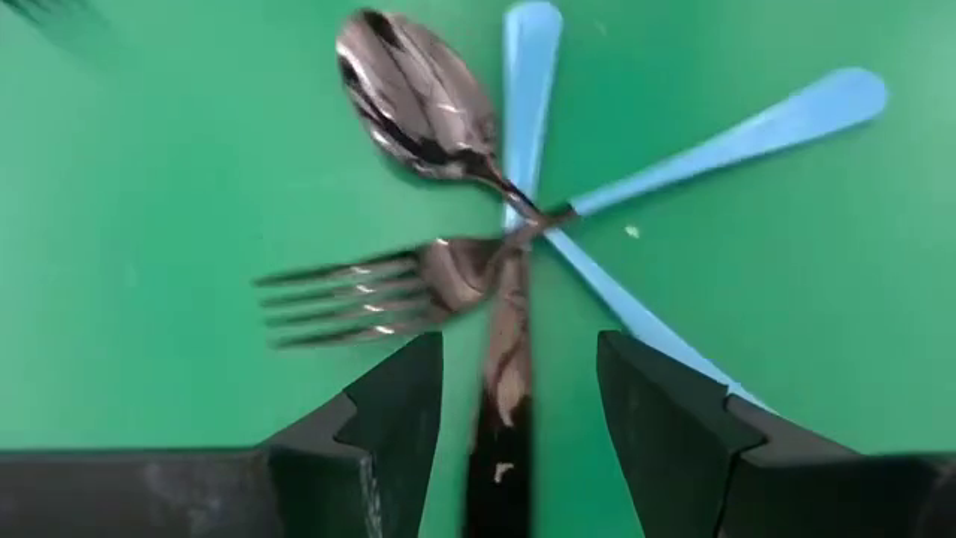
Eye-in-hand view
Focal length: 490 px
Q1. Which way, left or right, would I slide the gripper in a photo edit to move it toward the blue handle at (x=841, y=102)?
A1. right

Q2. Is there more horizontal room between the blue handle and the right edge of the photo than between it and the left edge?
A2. no

